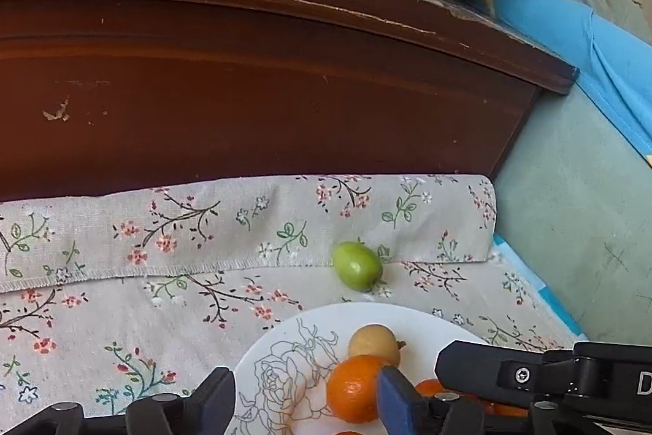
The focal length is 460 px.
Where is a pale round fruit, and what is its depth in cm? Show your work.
Position in the image: (374, 340)
Opposite edges: (351, 337), (399, 348)
Size in pixels = sqrt((399 - 351)**2 + (348 - 337)**2) = 49 px
Actual size ~ 2.6 cm
Distance = focal length * actual size / size in pixels = 460 * 2.6 / 49 = 24.4 cm
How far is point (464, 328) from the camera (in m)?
0.304
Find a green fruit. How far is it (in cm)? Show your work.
Position in the image: (357, 265)
Opposite edges: (337, 246), (373, 282)
Size in pixels = sqrt((373 - 337)**2 + (282 - 246)**2) = 51 px
Actual size ~ 3.4 cm
Distance = focal length * actual size / size in pixels = 460 * 3.4 / 51 = 30.7 cm
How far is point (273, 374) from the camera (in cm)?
21.2
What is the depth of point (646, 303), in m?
0.298
